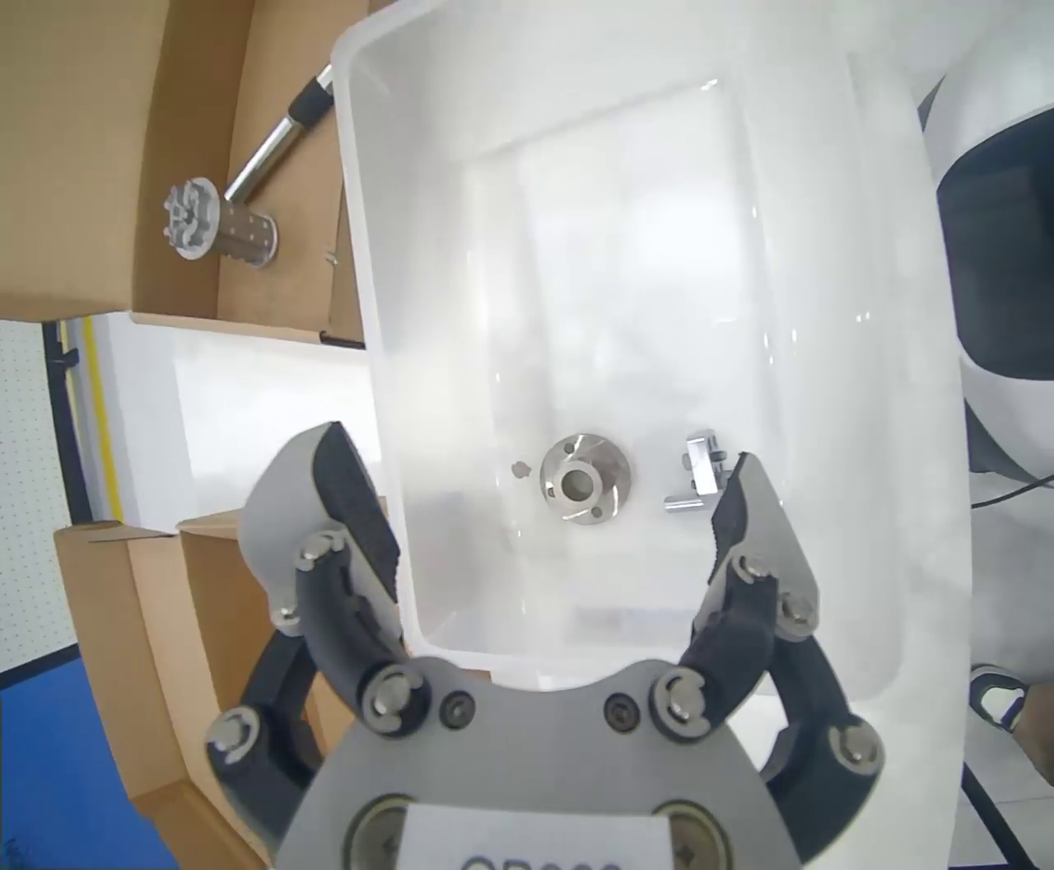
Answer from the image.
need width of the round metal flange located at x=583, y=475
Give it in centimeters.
5.4 centimeters

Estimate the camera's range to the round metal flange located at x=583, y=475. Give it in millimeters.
230 millimeters

